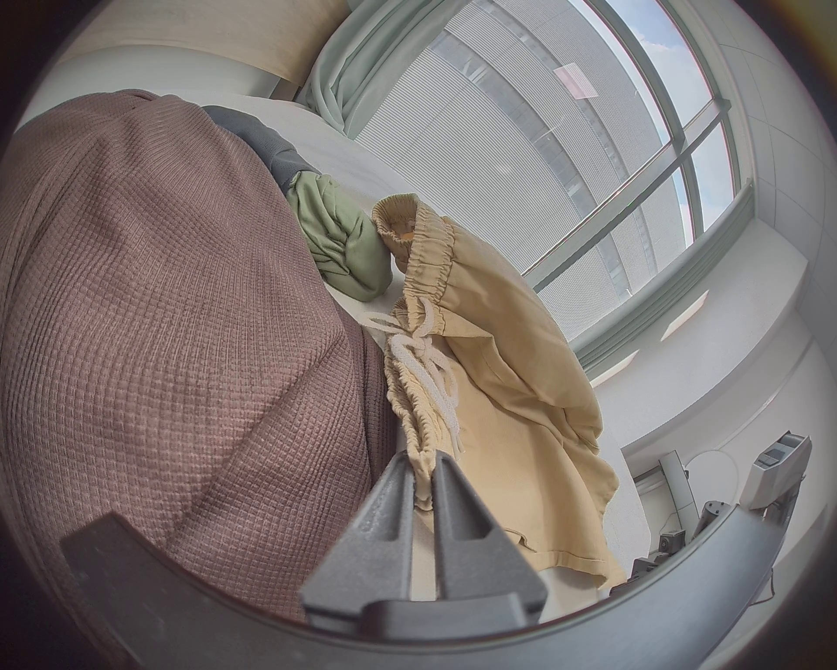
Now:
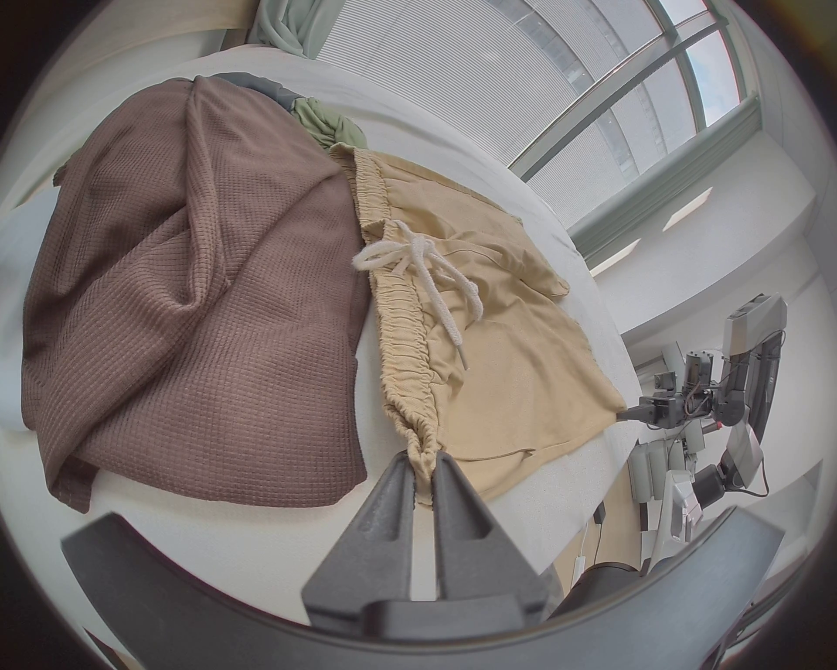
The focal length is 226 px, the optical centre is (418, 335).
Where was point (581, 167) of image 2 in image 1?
[586, 283]
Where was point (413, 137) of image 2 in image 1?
hidden
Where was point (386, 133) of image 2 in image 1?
hidden
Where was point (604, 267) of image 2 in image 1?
[603, 379]
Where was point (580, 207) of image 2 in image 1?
[580, 322]
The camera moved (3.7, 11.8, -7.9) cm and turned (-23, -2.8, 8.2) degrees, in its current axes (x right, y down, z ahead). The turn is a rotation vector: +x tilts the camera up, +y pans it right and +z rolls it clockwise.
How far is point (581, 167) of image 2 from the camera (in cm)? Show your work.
Match in image 1: (586, 283)
Lens distortion: too large to triangulate
Depth by eye ~ 107.7 cm
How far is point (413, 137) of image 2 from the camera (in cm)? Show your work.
Match in image 1: hidden, so can't triangulate
Depth by eye ~ 40.8 cm
